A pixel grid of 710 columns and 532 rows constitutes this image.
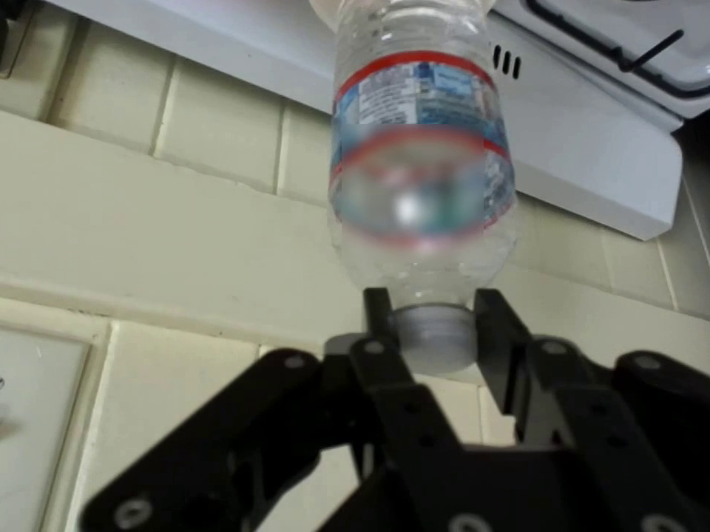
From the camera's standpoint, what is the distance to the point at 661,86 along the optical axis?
509 millimetres

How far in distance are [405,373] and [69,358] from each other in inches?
8.68

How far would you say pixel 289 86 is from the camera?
37.4cm

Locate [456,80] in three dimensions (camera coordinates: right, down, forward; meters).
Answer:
(0.036, -0.066, 0.196)

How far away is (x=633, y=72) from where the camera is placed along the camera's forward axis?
49.3cm

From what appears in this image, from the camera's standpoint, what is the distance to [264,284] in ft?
1.06

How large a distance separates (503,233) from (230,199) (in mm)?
199

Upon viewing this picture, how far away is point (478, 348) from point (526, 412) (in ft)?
0.12

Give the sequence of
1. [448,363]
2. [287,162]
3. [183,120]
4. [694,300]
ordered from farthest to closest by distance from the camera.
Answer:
[694,300], [287,162], [183,120], [448,363]

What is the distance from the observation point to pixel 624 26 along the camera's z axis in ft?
1.49

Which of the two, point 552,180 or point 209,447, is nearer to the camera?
point 209,447

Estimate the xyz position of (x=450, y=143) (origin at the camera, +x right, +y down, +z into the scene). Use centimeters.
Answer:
(3.1, -4.1, 18.2)

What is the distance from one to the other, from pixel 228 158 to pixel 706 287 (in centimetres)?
51.2

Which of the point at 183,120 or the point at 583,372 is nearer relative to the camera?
the point at 583,372

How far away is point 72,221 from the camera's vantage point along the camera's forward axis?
28.5cm

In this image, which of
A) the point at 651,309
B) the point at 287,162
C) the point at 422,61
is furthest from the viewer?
the point at 651,309

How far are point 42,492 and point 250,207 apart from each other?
18.9cm

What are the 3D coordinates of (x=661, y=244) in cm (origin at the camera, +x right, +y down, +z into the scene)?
(31.5, -2.2, 57.5)

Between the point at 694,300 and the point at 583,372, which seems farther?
the point at 694,300

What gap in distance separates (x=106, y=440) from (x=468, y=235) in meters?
0.20

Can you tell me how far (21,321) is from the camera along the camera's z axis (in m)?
0.27

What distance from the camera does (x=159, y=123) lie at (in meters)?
0.35

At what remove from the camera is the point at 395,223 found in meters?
0.18
